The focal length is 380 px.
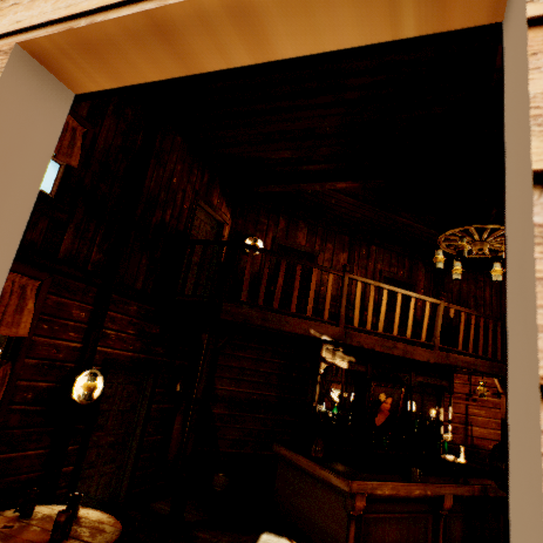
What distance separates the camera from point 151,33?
102cm

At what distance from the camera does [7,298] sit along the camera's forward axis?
13.8ft

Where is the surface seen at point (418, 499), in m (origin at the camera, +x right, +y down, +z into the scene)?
(1.90, 2.92, 4.62)

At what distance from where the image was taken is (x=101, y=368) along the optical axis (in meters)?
5.38

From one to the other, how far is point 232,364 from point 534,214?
7737 mm

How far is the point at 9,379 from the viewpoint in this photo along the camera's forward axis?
14.1ft

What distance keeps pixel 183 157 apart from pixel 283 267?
104 inches

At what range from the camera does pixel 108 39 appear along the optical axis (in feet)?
3.50

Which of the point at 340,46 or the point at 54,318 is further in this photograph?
the point at 54,318

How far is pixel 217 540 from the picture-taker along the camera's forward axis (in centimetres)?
510

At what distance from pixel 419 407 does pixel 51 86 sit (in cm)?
800

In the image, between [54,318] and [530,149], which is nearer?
[530,149]

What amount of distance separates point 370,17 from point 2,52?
41.1 inches

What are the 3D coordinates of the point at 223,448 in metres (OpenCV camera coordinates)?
(-0.90, 3.50, 7.45)

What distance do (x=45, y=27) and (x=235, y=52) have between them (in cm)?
55

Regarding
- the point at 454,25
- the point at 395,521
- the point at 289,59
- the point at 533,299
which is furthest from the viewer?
the point at 395,521

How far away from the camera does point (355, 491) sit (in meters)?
4.18

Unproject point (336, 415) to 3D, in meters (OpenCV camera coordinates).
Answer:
(1.17, 2.54, 6.47)

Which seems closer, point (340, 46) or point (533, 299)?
point (533, 299)

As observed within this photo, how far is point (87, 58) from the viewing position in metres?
1.15

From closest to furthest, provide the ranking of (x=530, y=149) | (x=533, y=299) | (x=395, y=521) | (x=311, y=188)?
(x=533, y=299)
(x=530, y=149)
(x=395, y=521)
(x=311, y=188)

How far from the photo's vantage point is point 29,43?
1.14 meters

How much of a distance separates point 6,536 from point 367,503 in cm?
352
